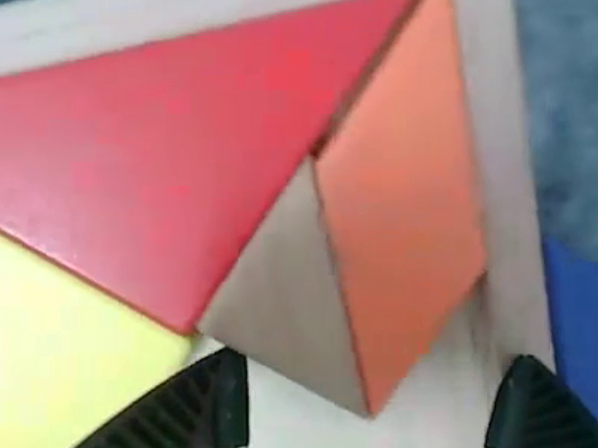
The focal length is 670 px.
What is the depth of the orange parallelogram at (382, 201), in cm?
11.8
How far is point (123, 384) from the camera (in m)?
0.127
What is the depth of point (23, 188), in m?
0.118
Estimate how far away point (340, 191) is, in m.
0.119
